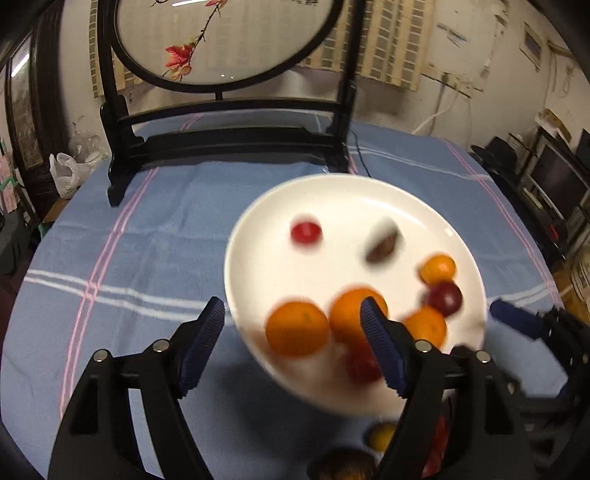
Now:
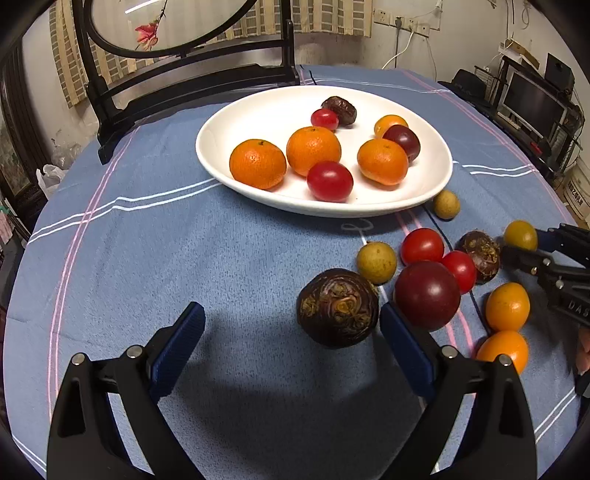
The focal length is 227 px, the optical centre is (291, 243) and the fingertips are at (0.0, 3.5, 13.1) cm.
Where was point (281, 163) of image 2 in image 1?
[322, 337]
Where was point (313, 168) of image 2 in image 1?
[355, 350]
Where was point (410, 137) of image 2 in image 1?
[455, 297]
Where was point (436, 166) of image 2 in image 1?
[471, 324]
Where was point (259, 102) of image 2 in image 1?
[300, 195]
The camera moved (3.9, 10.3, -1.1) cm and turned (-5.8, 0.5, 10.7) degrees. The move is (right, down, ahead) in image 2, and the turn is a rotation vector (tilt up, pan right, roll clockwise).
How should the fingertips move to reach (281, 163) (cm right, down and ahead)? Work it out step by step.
Same point in image 1: (322, 337)
Lens distortion: small
Without the rotation = (322, 337) rotated by (5.8, -0.5, -10.7) degrees = (333, 304)
Parallax in y = 304 - 163 = 141 px
Pixels from centre = 304 - 243 = 61 px
Depth = (focal length · move down - pixels from centre · move ahead) / parallax = (227 · 10.3 - 61 · (-1.1)) / 141 = (2338.1 - (-67.1)) / 141 = 2405.2 / 141 = 17.1 cm
Right of the camera ≈ -0.8 cm
Down from the camera ≈ -6.3 cm
Offset = (right, down, depth) - fingertips = (-0.8, -6.3, 17.1) - (0.0, 3.5, 13.1) = (-0.8, -9.8, 4.0) cm
Is that point where the fingertips would close? no
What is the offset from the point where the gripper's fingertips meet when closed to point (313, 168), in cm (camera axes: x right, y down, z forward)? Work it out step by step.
Same point in image 1: (355, 350)
Lens distortion: too large to triangulate
Depth ≈ 15.1 cm
Right of the camera = (x - centre x) · depth / focal length = (313 - 291) · 15.1 / 227 = 1.5 cm
Down from the camera = (y - centre y) · depth / focal length = (168 - 243) · 15.1 / 227 = -5.0 cm
Offset = (right, down, depth) - fingertips = (1.5, -5.0, 15.1) - (0.0, 3.5, 13.1) = (1.5, -8.5, 2.0) cm
Is that point where the fingertips would close? no
